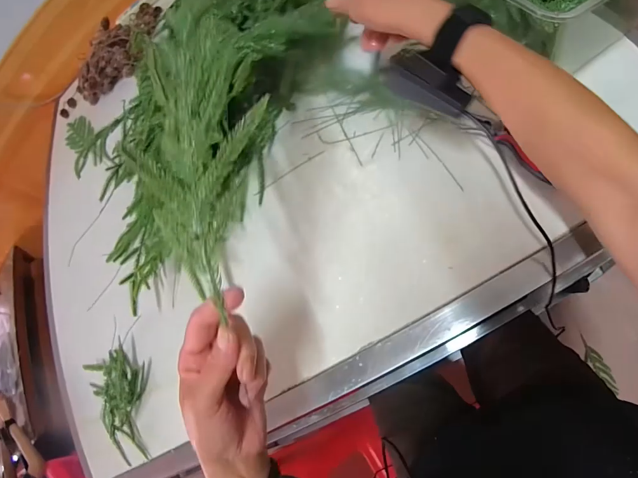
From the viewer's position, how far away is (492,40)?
0.236 m

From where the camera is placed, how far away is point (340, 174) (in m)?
0.417

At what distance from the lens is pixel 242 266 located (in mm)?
439

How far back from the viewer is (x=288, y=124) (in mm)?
470

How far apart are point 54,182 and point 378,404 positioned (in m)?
0.829

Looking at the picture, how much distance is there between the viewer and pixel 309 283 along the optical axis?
1.304 ft

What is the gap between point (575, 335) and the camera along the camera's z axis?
2.783 feet

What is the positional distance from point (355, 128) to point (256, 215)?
14.9 cm

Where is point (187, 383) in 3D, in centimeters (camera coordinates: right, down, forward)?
(-9.3, 9.4, 24.1)

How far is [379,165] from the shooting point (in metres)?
0.401

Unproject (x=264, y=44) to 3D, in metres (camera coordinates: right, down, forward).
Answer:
(-0.066, -0.207, 0.376)

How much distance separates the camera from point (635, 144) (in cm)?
19.0

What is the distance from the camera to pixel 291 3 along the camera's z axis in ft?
1.422

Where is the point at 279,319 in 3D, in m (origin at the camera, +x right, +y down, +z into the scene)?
(-0.042, 0.083, 0.400)
